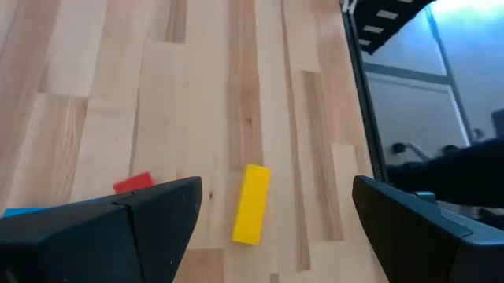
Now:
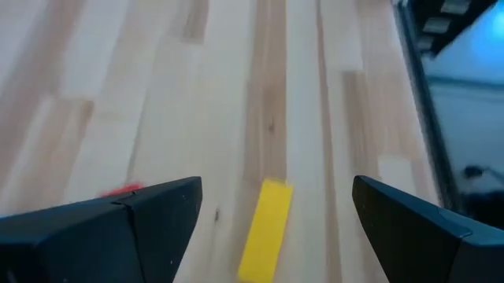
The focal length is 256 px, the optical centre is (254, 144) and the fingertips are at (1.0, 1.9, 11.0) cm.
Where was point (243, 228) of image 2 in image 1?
[233, 204]
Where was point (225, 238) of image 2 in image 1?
[219, 213]
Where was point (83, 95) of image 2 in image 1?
[75, 92]
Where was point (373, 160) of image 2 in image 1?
[328, 147]
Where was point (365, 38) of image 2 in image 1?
[320, 41]
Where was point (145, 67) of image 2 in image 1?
[133, 65]
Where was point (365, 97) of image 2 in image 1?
[321, 94]
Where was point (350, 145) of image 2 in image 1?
[311, 135]
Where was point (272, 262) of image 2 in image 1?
[258, 229]
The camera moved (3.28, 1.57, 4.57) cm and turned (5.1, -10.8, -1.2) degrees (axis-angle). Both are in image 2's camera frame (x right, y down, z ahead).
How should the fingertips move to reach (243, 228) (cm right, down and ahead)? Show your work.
Match in image 1: (233, 204)
Lens distortion: small
With the camera's turn undone = (233, 204) rotated by (-5.1, 10.8, 1.2) degrees = (280, 229)
Disparity in x = 280 - 243 = 37 px
Pixels from centre = 280 - 254 = 26 px
Depth = (focal length * move right - pixels from centre * move ahead) / disparity = (256 * 3.28 - 26 * 4.57) / 37 = (839.68 - 118.82) / 37 = 720.86 / 37 = 19.5 cm
Right of the camera = (x - centre x) * depth / focal length = (243 - 254) * 19.5 / 256 = -0.8 cm
Down from the camera = (y - centre y) * depth / focal length = (228 - 144) * 19.5 / 256 = 6.4 cm
From the fingertips = (right, down, depth) - fingertips = (-0.8, 6.4, 19.5) - (1.0, 1.9, 11.0) = (-1.8, 4.5, 8.5) cm
Is that point where the fingertips would close? no
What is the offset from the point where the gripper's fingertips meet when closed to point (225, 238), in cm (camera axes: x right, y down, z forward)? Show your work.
Match in image 1: (219, 213)
Lens distortion: small
With the camera's turn undone = (219, 213) rotated by (-5.1, 10.8, 1.2) degrees = (266, 237)
Disparity in x = 266 - 225 = 41 px
Pixels from centre = 266 - 254 = 12 px
Depth = (focal length * move right - pixels from centre * move ahead) / disparity = (256 * 3.28 - 12 * 4.57) / 41 = (839.68 - 54.84) / 41 = 784.84 / 41 = 19.1 cm
Right of the camera = (x - centre x) * depth / focal length = (225 - 254) * 19.1 / 256 = -2.2 cm
Down from the camera = (y - centre y) * depth / focal length = (238 - 144) * 19.1 / 256 = 7.0 cm
From the fingertips = (right, down, depth) - fingertips = (-2.2, 7.0, 19.1) - (1.0, 1.9, 11.0) = (-3.2, 5.1, 8.1) cm
Is that point where the fingertips would close? no
